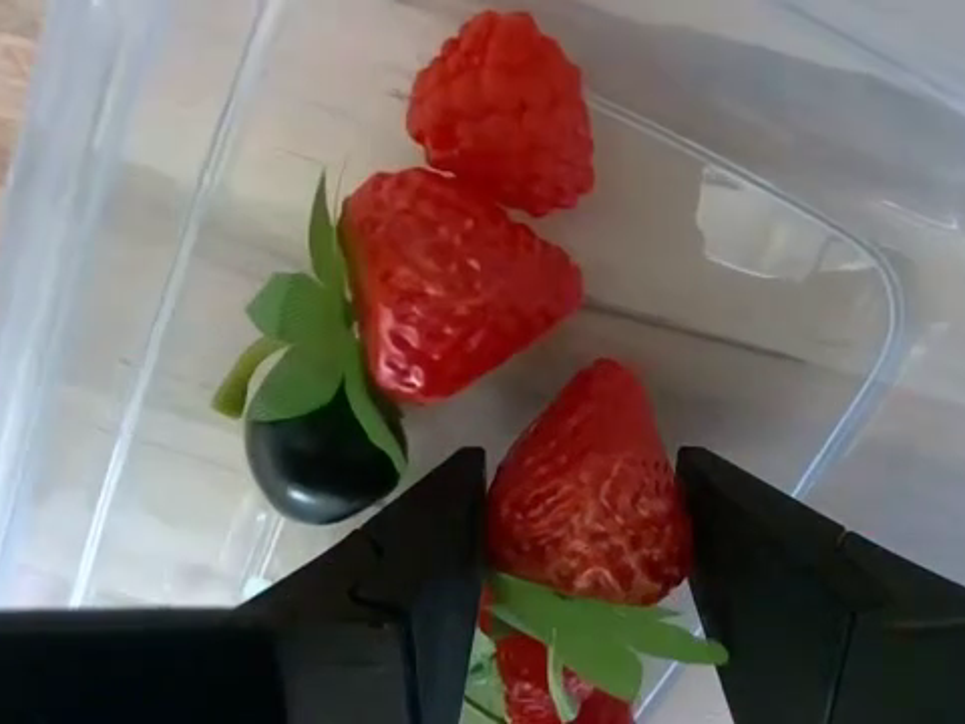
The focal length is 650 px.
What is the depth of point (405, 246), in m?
0.09
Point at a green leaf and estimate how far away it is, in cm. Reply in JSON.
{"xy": [302, 381], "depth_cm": 9.3}
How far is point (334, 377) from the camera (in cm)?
9.4
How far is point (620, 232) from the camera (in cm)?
10.8
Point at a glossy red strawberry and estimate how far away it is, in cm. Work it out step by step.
Position in the image: (463, 282)
Edge pixels: (374, 177), (501, 361)
Span in pixels = √((501 - 374)² + (361 - 177)²) = 224 px
Real span ≈ 3.1 cm
Depth = focal length × real span / span in pixels = 650 × 3.1 / 224 = 9.0 cm
